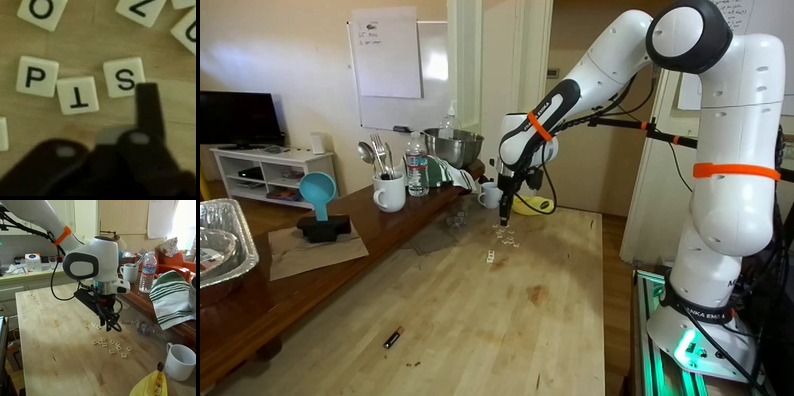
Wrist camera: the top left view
<question>From where this photo was taken, how far away is the loose block at 125,77?</question>
<answer>9.5 inches</answer>
<question>How far from the camera would you say point 106,45 is?</question>
<answer>9.3 inches</answer>
<question>Say how far the loose block at 125,77 is from point 10,16.</question>
<answer>2.4 inches</answer>
<question>how far is it point 71,120 to point 33,188</question>
<answer>5.9 inches</answer>
<question>What's the z-distance of point 10,16 from the camera?</question>
<answer>9.1 inches</answer>
<question>For point 182,155 and point 33,188, whose distance to the camera is larger?</question>
<answer>Point 182,155</answer>
<question>How far does the camera sit from point 123,7?</question>
<answer>8.8 inches</answer>
<question>what depth is point 173,111 at</question>
<answer>9.9 inches</answer>
